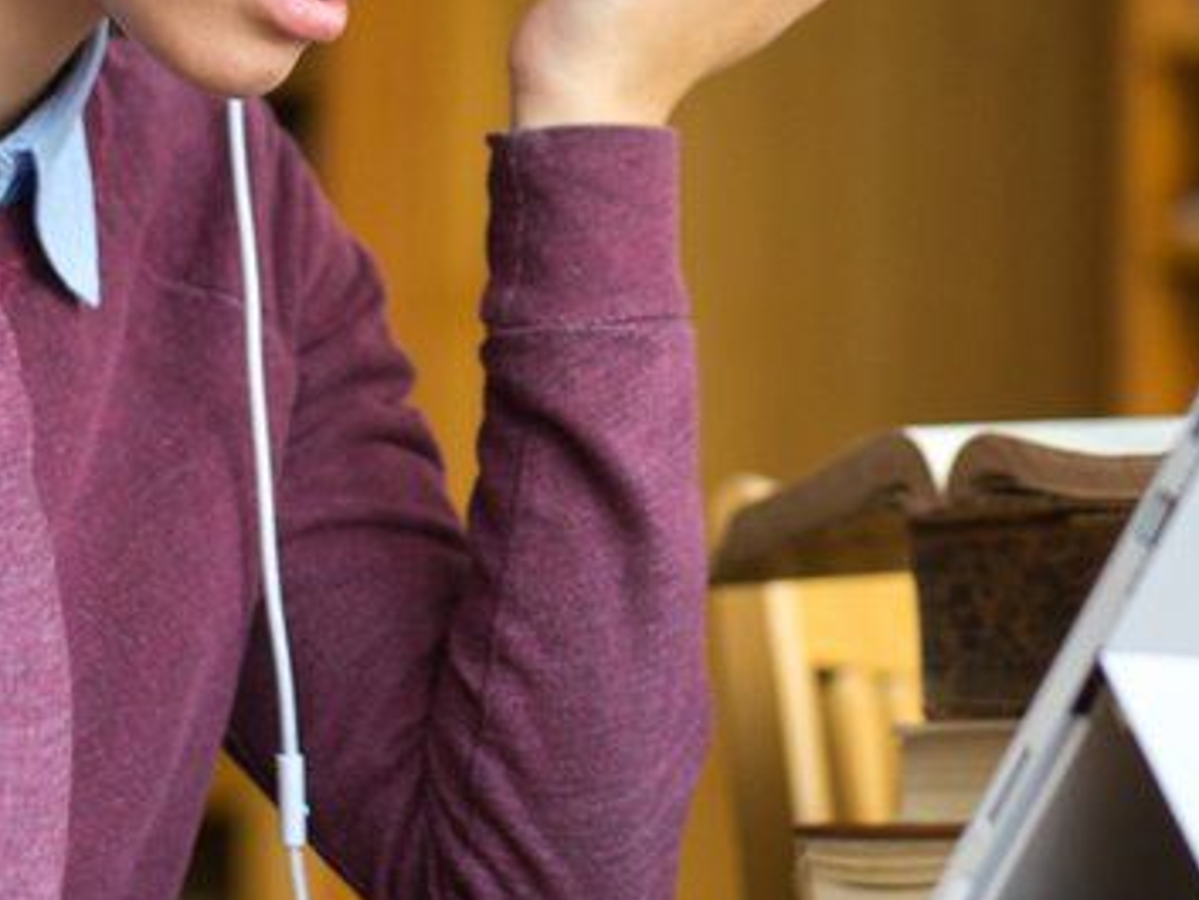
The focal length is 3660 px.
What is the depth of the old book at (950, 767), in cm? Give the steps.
Opposite edges: (898, 752), (1008, 751)
Actual span ≈ 3.4 cm
Span in pixels = sqrt((1008 - 898)^2 + (752 - 751)^2) = 110 px
Depth = focal length * actual span / span in pixels = 3660 * 3.4 / 110 = 113.1 cm
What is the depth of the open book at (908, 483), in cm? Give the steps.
Opposite edges: (713, 578), (1176, 424)
Actual span ≈ 14.6 cm
Span in pixels = sqrt((1176 - 713)^2 + (578 - 424)^2) = 488 px
Depth = focal length * actual span / span in pixels = 3660 * 14.6 / 488 = 109.5 cm
